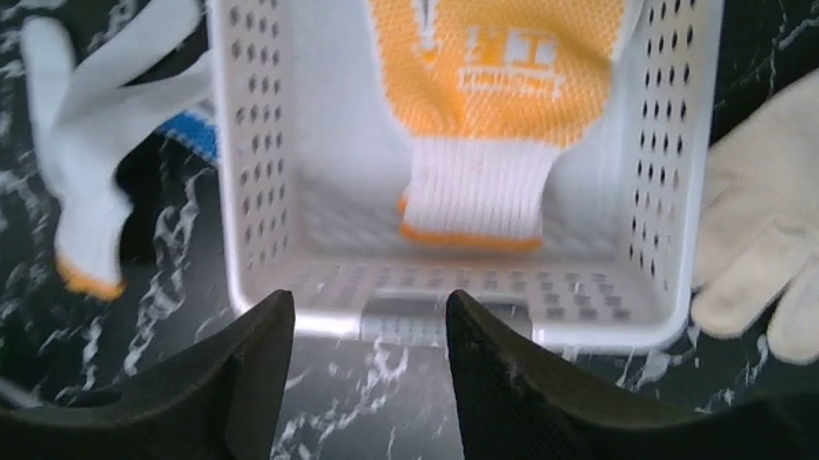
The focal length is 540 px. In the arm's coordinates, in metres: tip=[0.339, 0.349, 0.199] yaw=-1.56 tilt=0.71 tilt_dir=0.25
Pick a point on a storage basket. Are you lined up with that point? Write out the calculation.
Storage basket: at (313, 149)
Going straight down, the gripper lands at: (430, 215)
Offset right in the image ≈ -0.073 m
Offset up in the image ≈ 0.035 m
Image right, in the arm's axes = (cos(yaw), sin(yaw)) = (cos(-1.56), sin(-1.56)) = (0.011, -1.000)
Image up, in the arm's axes = (-sin(yaw), cos(yaw)) = (1.000, 0.011)
Move = offset right * image right + offset up * image up = -0.073 * (0.011, -1.000) + 0.035 * (1.000, 0.011) = (0.034, 0.073) m
New position = tip + move = (0.339, 0.349) + (0.034, 0.073) = (0.373, 0.422) m
Length of the move = sqrt(0.034^2 + 0.073^2) = 0.081 m
Lined up (within 0.02 m)? 0.081 >= 0.02, so no
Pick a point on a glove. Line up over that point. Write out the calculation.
Glove: at (498, 48)
Going straight down, the gripper lands at: (430, 215)
Offset right in the image ≈ 0.034 m
Offset up in the image ≈ 0.088 m
Image right, in the arm's axes = (cos(yaw), sin(yaw)) = (cos(-1.56), sin(-1.56)) = (0.011, -1.000)
Image up, in the arm's axes = (-sin(yaw), cos(yaw)) = (1.000, 0.011)
Move = offset right * image right + offset up * image up = 0.034 * (0.011, -1.000) + 0.088 * (1.000, 0.011) = (0.088, -0.033) m
New position = tip + move = (0.339, 0.349) + (0.088, -0.033) = (0.427, 0.316) m
Length of the move = sqrt(0.088^2 + (-0.033)^2) = 0.094 m
Already lined up (within 0.02 m)? 0.094 >= 0.02, so no
